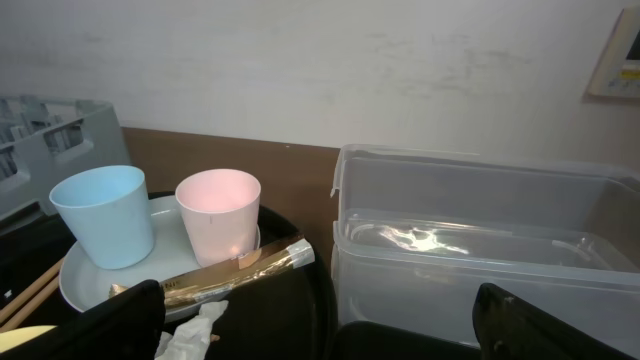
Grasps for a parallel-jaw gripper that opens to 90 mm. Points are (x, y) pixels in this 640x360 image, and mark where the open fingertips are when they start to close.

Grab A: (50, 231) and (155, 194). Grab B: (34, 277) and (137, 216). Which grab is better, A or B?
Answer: A

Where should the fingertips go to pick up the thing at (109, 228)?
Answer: [[52, 232], [152, 192]]

